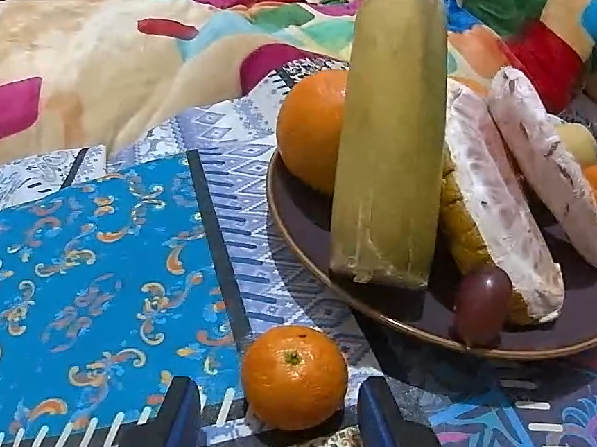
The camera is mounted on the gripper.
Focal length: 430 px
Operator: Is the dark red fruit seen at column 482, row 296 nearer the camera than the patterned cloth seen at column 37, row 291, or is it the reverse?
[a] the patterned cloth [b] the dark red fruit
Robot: b
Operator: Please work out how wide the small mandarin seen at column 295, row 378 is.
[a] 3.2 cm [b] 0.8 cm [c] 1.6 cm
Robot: a
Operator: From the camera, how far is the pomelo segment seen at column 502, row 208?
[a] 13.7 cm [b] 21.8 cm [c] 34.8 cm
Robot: a
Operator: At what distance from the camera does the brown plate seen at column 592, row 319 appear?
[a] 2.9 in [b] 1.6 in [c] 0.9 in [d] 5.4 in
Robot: d
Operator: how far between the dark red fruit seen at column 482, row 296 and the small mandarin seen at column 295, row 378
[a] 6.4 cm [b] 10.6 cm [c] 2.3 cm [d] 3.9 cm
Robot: a
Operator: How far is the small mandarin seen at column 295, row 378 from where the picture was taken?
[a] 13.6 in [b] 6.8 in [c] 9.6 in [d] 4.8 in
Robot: d
